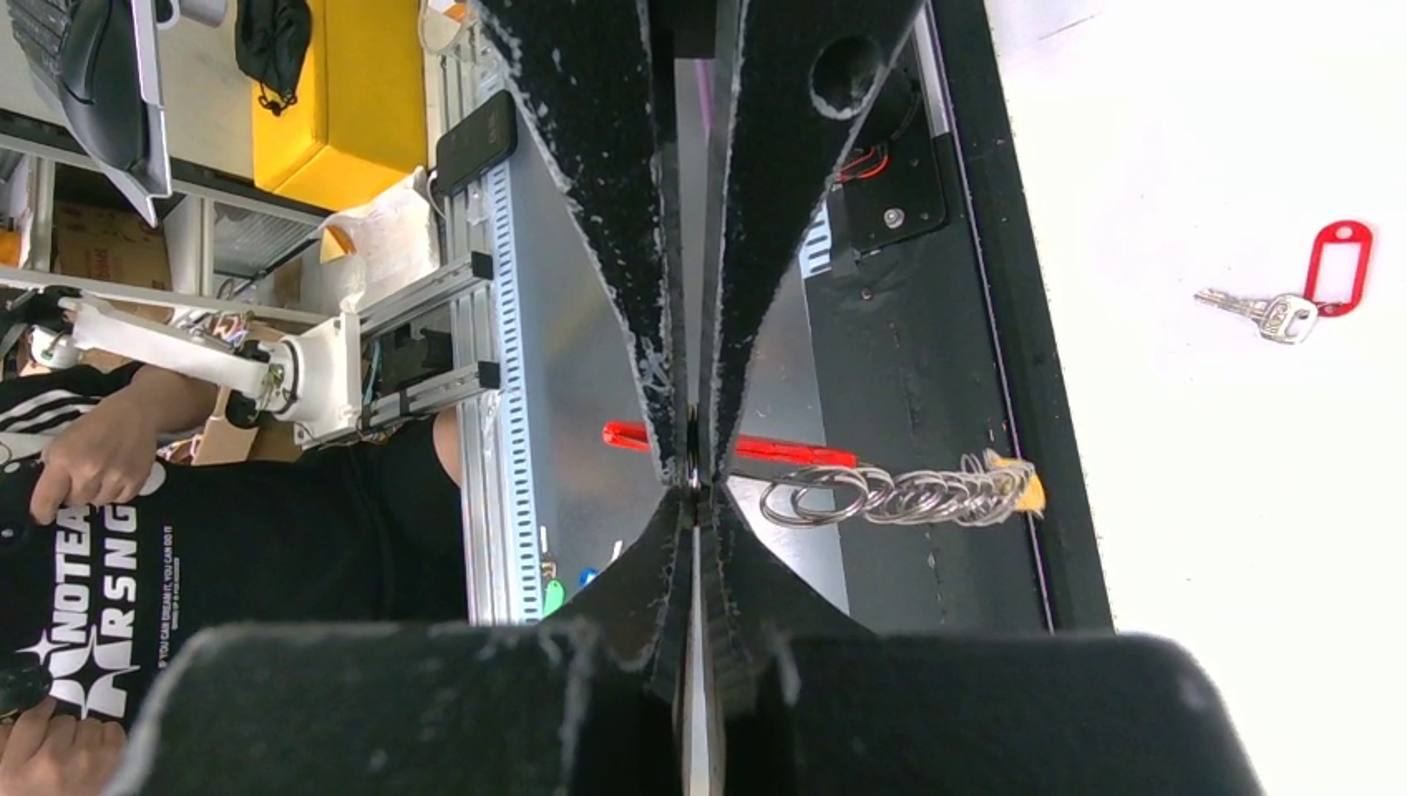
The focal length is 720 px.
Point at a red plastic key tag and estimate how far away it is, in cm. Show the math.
Position in the image: (1346, 232)
Opposite edges: (1328, 315), (1348, 221)
Span in the image = sqrt((1348 - 1328)**2 + (315 - 221)**2) = 96 px
Real span ~ 4.9 cm
Distance = focal length * real span / span in the image = 720 * 4.9 / 96 = 36.8 cm
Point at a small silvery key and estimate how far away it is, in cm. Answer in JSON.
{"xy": [1286, 314], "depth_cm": 37.0}
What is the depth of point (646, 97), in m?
0.088
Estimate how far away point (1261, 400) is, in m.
0.375
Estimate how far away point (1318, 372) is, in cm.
36.2
